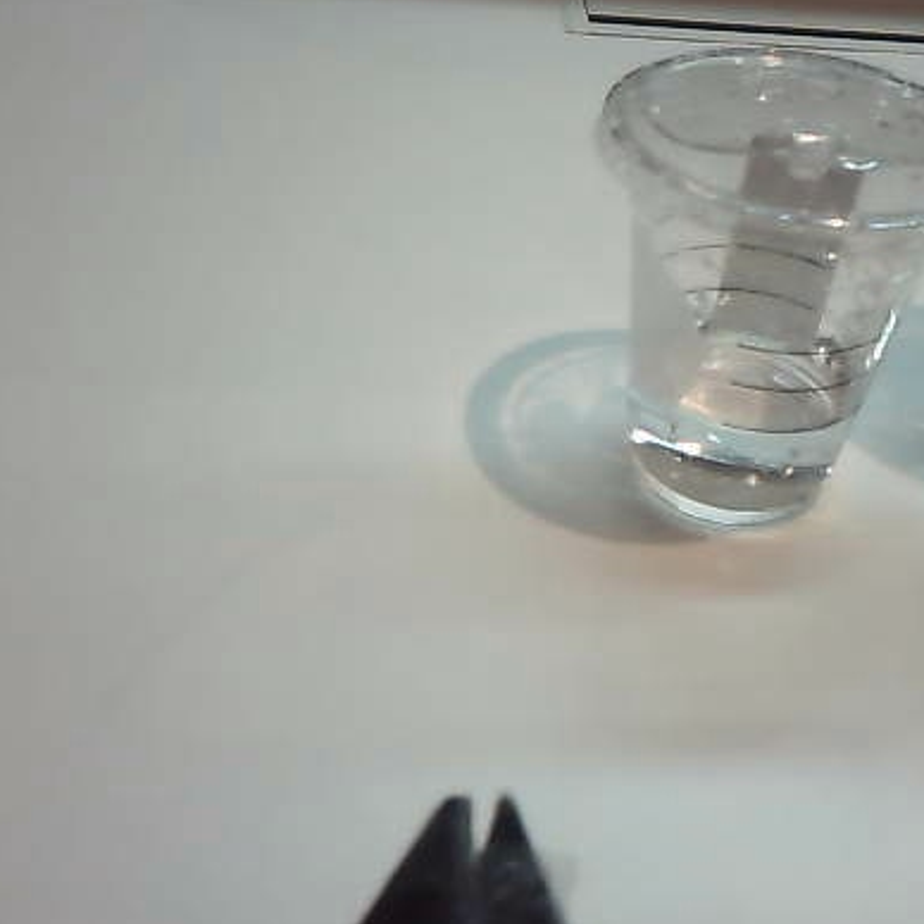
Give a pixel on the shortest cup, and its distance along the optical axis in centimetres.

(779, 286), 25cm

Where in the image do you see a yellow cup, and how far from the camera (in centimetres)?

no yellow cup in this image

